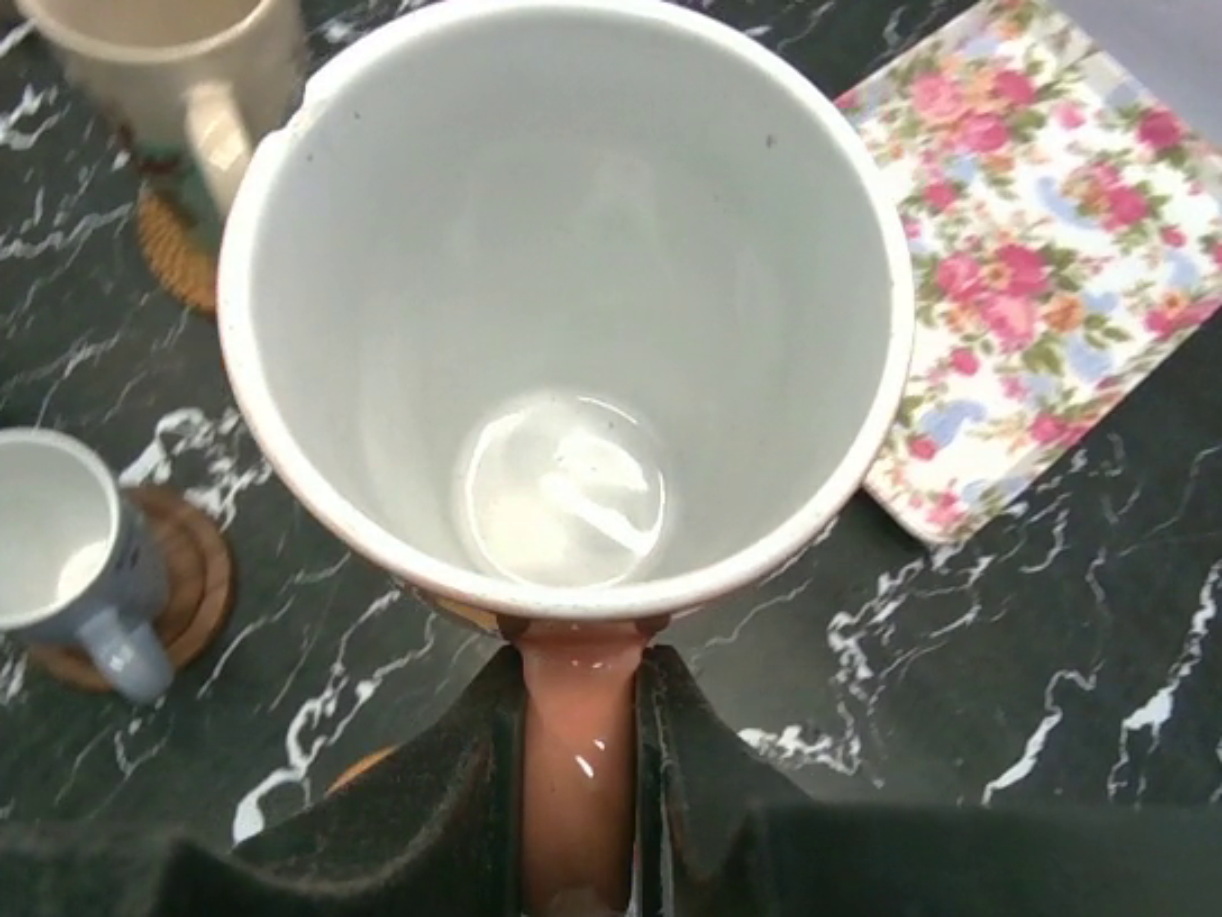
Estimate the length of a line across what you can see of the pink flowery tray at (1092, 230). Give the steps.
Physical size: about 21.5 cm
Edges: (840, 100), (1119, 398)
Size in the image = sqrt((1119 - 840)^2 + (398 - 100)^2) = 408 px
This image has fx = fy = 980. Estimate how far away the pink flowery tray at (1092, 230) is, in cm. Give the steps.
Distance from the camera = focal length * physical size / size in the image = 980 * 21.5 / 408 = 51.6 cm
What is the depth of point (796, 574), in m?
0.446
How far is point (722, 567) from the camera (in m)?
0.106
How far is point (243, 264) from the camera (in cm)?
10.9
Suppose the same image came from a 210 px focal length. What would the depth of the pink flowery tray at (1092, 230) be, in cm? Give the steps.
Distance from the camera = focal length * physical size / size in the image = 210 * 21.5 / 408 = 11.1 cm
